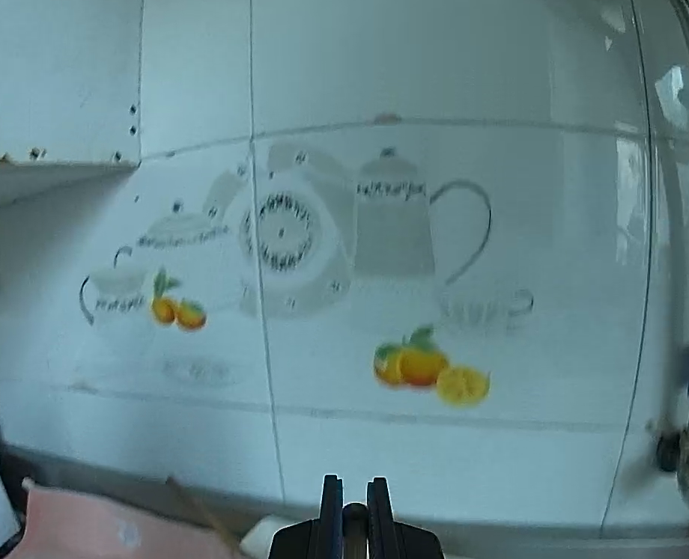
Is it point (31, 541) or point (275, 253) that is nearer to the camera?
point (275, 253)

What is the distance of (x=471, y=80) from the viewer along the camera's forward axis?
0.333m

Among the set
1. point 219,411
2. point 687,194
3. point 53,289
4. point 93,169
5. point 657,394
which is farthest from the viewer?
point 53,289

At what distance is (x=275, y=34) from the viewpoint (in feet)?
1.199

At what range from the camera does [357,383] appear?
0.395 m

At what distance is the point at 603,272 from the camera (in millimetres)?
327

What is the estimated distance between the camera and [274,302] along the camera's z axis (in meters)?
0.403

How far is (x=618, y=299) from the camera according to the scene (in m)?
0.326

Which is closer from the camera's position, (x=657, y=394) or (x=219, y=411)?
(x=657, y=394)

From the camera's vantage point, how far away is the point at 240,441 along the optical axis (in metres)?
0.438

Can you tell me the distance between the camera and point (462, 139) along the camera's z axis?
1.124ft

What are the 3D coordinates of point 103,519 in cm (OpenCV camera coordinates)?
(-30.9, 28.7, 46.4)

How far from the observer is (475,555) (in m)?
0.366

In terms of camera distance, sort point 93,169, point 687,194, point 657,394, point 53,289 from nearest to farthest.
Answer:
1. point 687,194
2. point 657,394
3. point 93,169
4. point 53,289

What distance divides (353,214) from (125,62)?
27.6 cm

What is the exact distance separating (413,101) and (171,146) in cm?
22.3

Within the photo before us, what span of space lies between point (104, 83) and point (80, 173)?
0.088 metres

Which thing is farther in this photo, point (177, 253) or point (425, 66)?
point (177, 253)

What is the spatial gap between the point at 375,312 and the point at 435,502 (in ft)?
0.630

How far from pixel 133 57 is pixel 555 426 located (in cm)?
52.7

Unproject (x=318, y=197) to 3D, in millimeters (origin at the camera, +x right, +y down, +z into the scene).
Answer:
(-21, -68, 379)

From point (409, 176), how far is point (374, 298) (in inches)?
4.11

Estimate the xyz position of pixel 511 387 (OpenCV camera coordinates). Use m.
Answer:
(0.140, 0.086, 0.360)
